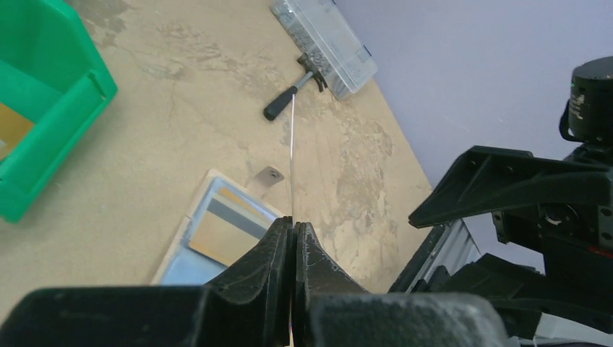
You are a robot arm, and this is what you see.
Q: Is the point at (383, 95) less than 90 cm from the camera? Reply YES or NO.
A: YES
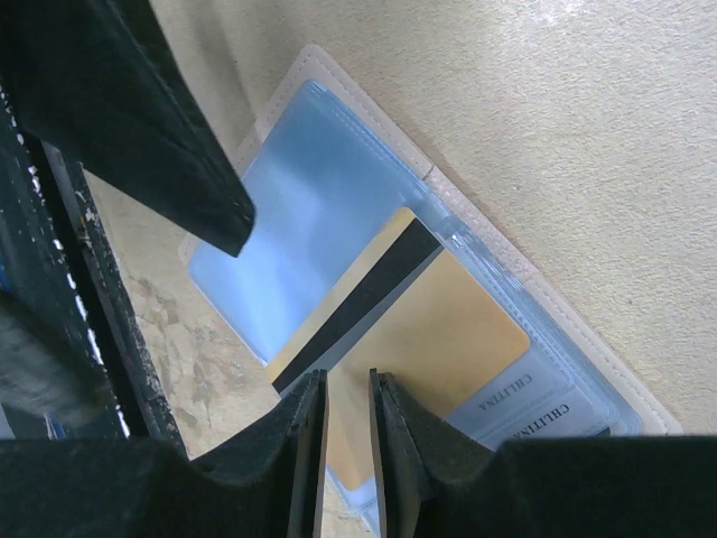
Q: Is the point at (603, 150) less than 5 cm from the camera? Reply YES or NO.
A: NO
